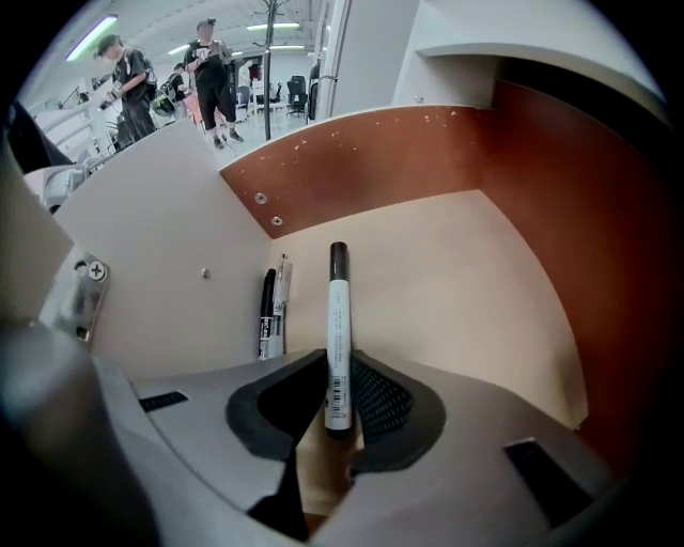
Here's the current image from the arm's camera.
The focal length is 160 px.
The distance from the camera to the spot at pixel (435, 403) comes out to 0.046 metres.
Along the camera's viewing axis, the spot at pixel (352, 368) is 0.101 metres out.
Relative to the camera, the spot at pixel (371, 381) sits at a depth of 0.079 metres.
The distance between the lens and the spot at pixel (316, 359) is 0.096 metres.
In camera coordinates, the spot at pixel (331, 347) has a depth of 0.108 metres.
